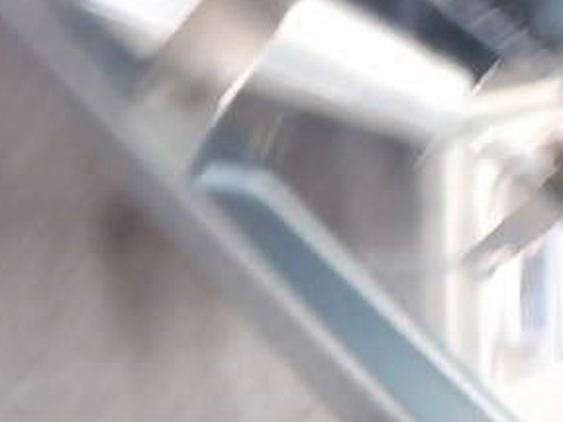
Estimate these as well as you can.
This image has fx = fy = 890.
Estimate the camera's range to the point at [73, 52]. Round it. Roughly 14 cm
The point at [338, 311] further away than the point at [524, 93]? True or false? False
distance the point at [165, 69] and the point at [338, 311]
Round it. Roughly 5 cm
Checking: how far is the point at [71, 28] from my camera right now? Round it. Roughly 15 cm
